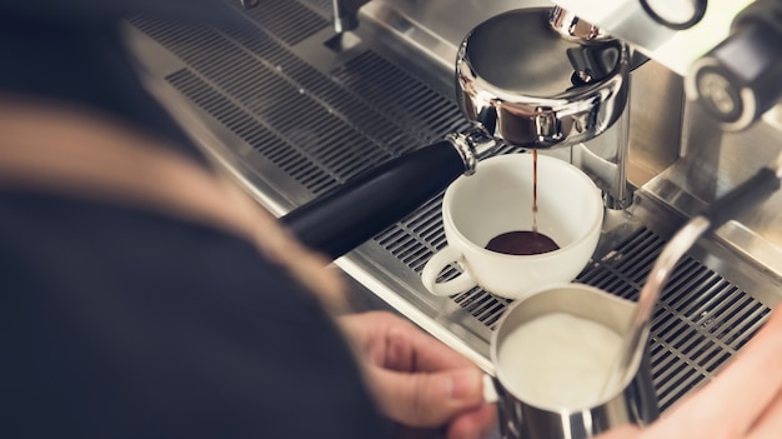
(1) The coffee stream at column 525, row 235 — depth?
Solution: 42.5 inches.
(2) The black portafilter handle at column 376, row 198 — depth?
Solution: 38.9 inches.
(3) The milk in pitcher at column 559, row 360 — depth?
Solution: 34.4 inches.
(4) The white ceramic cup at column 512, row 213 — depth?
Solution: 42.7 inches.
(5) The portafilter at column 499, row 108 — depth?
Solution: 37.5 inches.
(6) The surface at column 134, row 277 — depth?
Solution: 24.8 inches.
